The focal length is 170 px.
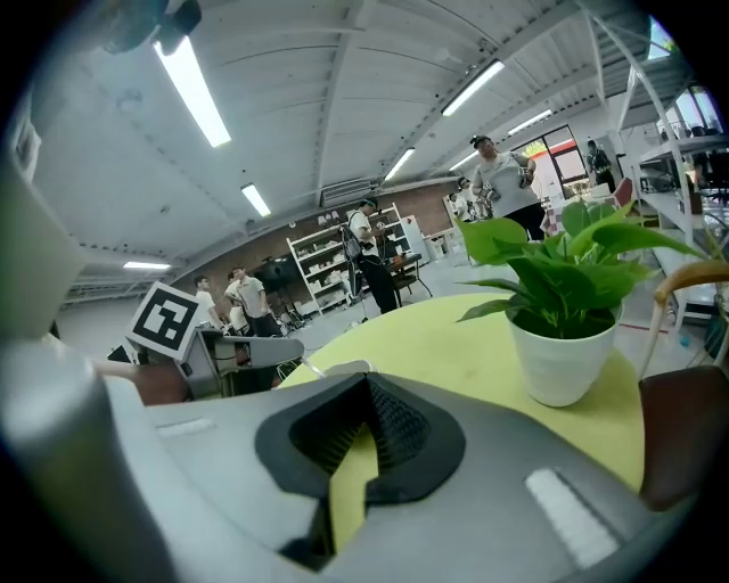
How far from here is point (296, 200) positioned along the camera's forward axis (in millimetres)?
3655

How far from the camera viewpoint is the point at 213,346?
116mm

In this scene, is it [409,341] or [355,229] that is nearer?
[409,341]

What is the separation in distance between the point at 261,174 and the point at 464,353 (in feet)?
10.928

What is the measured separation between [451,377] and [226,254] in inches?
197.45

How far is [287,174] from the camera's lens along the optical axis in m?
2.577

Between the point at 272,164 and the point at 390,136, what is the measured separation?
2.070 meters

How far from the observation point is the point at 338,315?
3.221 m

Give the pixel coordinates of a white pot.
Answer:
[565,353]

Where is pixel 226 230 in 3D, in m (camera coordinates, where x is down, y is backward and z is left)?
(-1.371, -3.259, 3.300)

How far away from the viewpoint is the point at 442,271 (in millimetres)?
3296

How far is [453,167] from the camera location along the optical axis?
3.943m

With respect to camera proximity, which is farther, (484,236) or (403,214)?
(403,214)

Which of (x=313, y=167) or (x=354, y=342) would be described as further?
(x=313, y=167)

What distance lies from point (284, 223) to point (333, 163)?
6.250ft

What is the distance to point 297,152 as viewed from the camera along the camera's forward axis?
209.7 cm

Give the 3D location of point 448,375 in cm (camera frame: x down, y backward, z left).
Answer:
(11.7, -20.6, -11.0)

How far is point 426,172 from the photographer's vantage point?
422.4 centimetres
